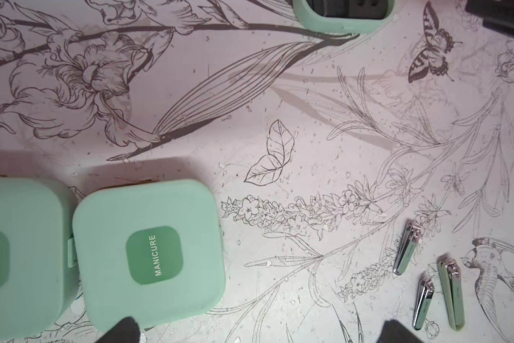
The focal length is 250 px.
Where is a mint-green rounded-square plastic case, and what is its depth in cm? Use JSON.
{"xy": [146, 229], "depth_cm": 19.9}
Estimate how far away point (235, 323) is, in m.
0.25
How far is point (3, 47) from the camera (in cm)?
19.5
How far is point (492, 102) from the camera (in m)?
0.32
